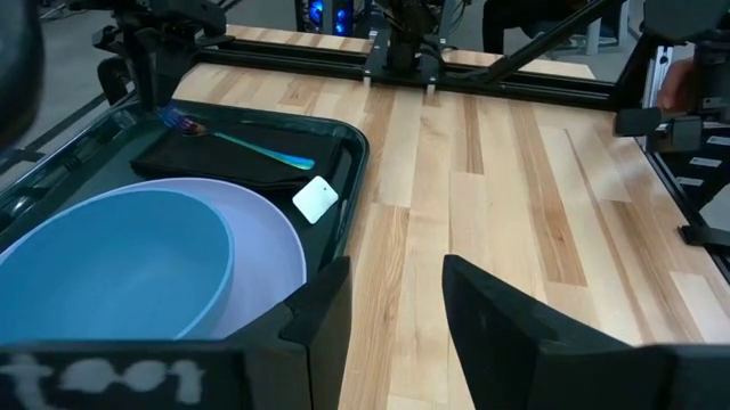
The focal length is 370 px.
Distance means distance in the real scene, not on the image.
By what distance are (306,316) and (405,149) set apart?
0.444 metres

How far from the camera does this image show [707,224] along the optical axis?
1.354ft

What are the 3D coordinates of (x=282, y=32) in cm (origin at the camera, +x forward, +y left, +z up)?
(76.6, 17.8, 36.8)

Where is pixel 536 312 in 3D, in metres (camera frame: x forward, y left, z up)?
(0.070, -0.032, -0.020)

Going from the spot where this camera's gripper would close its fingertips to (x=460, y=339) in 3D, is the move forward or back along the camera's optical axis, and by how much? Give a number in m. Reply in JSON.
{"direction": "back", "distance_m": 0.018}

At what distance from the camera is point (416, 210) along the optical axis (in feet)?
1.358

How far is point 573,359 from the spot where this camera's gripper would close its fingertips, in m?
0.061

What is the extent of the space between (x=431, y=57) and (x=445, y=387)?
54.6cm

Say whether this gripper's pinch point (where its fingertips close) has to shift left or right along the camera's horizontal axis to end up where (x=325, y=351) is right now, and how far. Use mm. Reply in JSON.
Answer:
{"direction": "left", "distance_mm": 18}

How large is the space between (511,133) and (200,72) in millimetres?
518

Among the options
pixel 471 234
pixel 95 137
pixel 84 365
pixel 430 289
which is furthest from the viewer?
pixel 95 137

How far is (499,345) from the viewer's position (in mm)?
72

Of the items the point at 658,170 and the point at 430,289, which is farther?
the point at 658,170

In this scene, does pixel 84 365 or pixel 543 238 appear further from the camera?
pixel 543 238

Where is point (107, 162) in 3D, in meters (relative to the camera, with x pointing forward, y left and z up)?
(0.442, 0.314, 0.056)

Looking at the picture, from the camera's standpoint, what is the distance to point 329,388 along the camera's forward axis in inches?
2.82

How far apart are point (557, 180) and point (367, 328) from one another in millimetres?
317

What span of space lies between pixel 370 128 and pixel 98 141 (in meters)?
0.350

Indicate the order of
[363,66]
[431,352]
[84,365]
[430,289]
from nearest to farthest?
[84,365] < [431,352] < [430,289] < [363,66]

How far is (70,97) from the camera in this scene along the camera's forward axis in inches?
83.85

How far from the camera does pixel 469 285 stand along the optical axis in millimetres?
85

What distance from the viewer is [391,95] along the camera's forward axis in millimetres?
602

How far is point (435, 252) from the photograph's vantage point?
1.224 ft

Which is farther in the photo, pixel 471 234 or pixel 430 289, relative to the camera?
pixel 471 234

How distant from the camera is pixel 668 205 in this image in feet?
1.452

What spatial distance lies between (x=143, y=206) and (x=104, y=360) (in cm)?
30.4

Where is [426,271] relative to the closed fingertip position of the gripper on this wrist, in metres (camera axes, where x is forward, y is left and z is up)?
(0.245, -0.046, -0.042)
